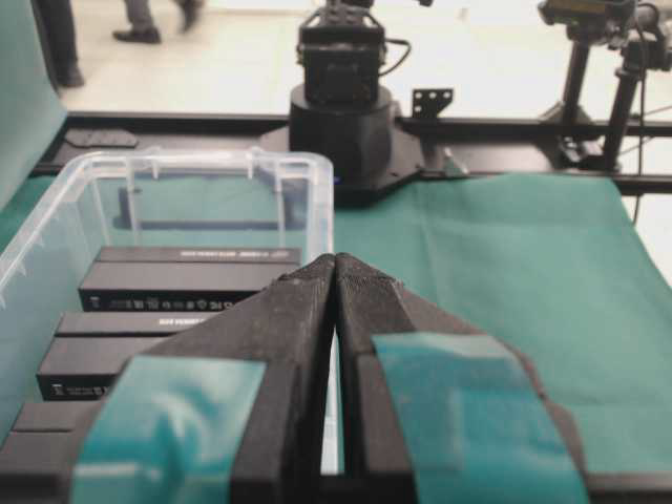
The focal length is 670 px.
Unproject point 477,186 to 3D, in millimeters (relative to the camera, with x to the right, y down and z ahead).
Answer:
(182, -73, 804)

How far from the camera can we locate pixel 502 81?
10.254 feet

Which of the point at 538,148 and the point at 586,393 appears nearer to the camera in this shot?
the point at 586,393

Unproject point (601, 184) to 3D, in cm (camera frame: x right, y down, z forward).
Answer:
(33.0, -7.5, 79.9)

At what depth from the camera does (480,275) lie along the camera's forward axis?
15.0 centimetres

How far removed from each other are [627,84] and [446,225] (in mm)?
320

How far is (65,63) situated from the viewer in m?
3.232

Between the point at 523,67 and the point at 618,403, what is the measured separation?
136.00 inches

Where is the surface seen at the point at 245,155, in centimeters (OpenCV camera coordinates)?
(-6.2, -7.1, 51.8)

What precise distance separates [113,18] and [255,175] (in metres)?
3.662

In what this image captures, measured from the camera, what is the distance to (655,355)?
10.0 centimetres

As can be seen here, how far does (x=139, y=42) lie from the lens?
12.500ft

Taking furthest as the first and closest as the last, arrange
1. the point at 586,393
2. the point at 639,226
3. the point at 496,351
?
1. the point at 639,226
2. the point at 586,393
3. the point at 496,351

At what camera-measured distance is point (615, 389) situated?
3.67 inches

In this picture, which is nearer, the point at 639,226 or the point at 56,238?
the point at 56,238

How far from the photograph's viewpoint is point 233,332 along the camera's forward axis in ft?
0.256

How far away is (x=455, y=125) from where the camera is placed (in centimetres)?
96.1

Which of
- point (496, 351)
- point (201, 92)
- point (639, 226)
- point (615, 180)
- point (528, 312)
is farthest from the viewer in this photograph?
point (201, 92)

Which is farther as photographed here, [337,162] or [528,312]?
[337,162]

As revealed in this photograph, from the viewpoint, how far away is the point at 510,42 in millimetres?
3651

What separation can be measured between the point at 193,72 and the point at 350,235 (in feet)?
9.584

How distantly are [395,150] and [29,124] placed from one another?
18.48 inches

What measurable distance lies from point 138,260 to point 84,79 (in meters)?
3.172
